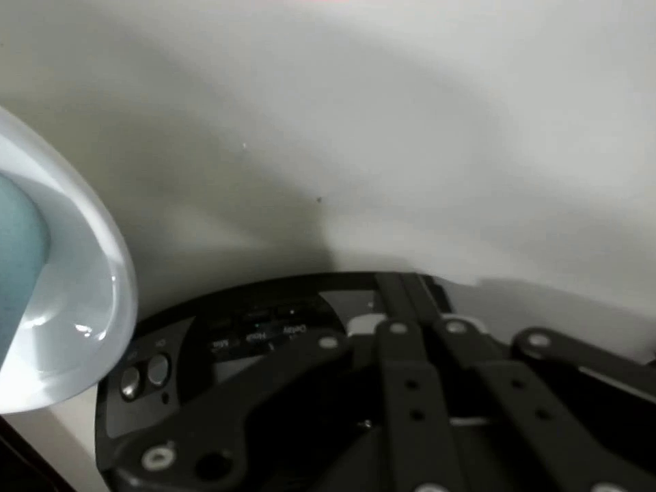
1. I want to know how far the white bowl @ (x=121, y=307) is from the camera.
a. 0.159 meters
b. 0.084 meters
a
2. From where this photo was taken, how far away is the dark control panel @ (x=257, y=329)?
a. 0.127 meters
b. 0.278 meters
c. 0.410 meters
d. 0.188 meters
d
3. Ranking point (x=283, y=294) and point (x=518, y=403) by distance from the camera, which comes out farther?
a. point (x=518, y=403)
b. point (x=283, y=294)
b
